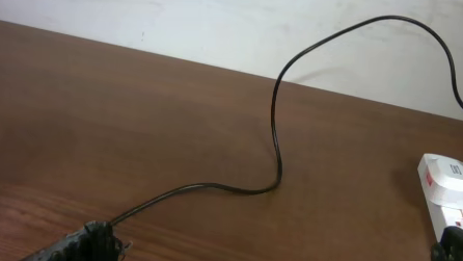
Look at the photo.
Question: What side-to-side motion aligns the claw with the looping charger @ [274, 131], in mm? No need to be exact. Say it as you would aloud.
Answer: Left by nine millimetres.

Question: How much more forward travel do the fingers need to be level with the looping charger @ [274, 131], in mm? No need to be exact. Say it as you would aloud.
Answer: Three hundred fifty-one millimetres.

